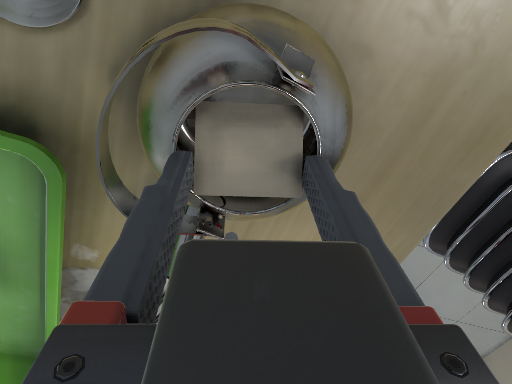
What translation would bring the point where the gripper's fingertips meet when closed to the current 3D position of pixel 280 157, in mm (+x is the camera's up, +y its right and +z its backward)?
(6, 17, -1)

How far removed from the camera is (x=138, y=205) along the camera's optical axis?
0.115m

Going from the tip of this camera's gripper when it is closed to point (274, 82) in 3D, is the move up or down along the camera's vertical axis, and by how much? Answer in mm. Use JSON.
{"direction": "up", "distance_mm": 40}

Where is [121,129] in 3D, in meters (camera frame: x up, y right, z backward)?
(0.050, -0.108, -0.255)

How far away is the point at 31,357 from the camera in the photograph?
421 mm

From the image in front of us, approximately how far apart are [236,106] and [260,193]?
4.8 centimetres

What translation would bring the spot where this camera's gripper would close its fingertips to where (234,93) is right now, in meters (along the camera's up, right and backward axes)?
(0.062, -0.013, -0.072)

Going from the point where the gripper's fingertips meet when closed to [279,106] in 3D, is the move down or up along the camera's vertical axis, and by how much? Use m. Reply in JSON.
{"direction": "up", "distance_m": 0.033}

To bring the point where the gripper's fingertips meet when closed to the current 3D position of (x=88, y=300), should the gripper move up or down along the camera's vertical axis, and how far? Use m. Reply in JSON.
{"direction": "down", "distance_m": 0.039}

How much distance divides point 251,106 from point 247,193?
0.153 ft

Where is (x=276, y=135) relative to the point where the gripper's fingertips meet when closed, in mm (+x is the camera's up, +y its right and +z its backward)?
(17, 15, -1)

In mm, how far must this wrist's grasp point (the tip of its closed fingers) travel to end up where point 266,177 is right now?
11

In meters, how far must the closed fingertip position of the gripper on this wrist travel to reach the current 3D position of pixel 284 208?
0.044

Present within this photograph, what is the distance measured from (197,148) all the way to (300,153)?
0.055 m

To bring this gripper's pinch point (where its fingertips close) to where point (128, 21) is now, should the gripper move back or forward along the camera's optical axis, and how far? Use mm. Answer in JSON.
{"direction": "forward", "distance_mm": 45}

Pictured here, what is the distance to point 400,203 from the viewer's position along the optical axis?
1.018ft

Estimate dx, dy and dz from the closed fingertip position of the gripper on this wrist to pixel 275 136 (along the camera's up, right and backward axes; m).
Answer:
(0.017, 0.014, -0.001)

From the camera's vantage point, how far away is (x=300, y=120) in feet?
0.564

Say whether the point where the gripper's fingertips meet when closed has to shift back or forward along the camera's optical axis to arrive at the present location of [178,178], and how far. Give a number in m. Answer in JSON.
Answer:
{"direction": "back", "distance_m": 0.033}

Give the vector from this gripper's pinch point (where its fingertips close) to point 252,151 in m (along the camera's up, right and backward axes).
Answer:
(0.009, 0.002, 0.000)
